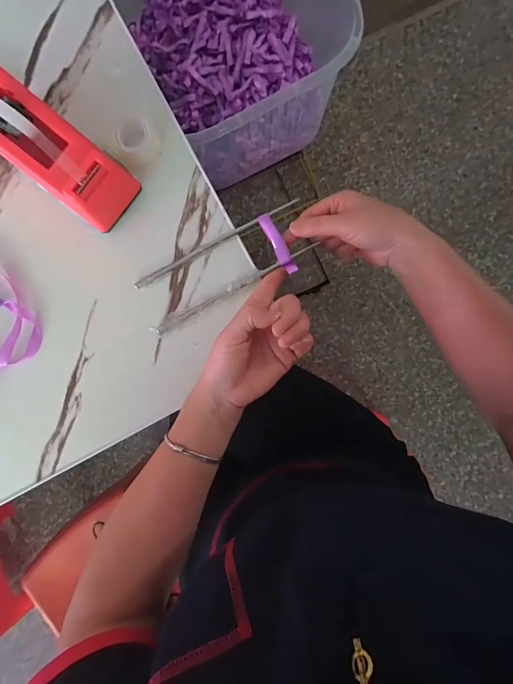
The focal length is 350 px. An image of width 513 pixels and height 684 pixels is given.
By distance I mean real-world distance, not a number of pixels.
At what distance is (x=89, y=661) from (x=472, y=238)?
125.5cm

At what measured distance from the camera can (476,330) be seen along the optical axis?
12.12 inches

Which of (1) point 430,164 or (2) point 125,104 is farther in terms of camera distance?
(1) point 430,164

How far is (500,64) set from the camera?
111.1 cm

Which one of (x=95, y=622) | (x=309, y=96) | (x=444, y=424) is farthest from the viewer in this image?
(x=444, y=424)

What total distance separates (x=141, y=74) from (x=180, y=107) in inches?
12.54

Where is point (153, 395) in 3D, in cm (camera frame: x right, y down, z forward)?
(-10.5, 5.5, 36.0)

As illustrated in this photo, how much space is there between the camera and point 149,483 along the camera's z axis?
0.989ft

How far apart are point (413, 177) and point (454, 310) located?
96.4 cm

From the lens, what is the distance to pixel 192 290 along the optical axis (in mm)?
353

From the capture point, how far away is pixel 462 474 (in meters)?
1.063

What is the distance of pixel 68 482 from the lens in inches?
43.71

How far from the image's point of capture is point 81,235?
0.351m

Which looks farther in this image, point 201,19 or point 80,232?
point 201,19

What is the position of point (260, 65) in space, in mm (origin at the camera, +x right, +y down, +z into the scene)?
(7, -488, 615)

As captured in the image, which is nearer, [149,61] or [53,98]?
[53,98]

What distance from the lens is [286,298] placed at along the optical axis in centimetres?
31.5

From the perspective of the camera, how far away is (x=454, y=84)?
3.621 feet

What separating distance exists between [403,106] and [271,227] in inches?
42.56

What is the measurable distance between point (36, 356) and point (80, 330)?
0.174ft

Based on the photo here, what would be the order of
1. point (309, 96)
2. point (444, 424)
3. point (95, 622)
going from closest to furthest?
point (95, 622) < point (309, 96) < point (444, 424)

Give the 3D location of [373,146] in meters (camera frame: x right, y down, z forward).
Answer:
(0.368, -0.615, 1.097)

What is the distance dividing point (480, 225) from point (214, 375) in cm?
113.0
